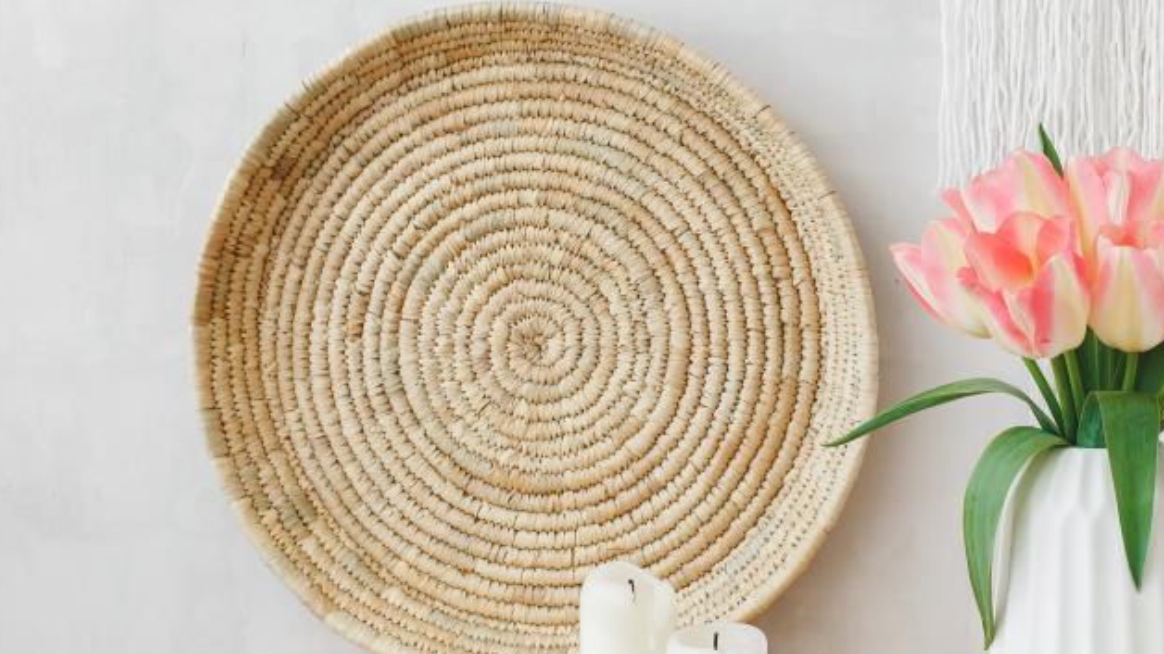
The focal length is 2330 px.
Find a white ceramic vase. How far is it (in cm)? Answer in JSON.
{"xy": [1098, 617], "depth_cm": 100.4}
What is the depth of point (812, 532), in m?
1.12
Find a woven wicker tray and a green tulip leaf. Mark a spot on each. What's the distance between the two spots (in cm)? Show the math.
Woven wicker tray: at (529, 336), depth ≈ 115.0 cm
Green tulip leaf: at (940, 401), depth ≈ 104.8 cm
Offset across the image ≈ 19.8 cm
Depth offset = 115.0 − 104.8 = 10.2 cm
Total distance = √(offset across the image² + depth offset²) = √(19.8² + 10.2²) = 22.3 cm
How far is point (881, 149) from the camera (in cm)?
115.9
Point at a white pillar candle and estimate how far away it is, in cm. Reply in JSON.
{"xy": [623, 653], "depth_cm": 104.7}
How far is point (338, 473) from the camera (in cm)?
114.7
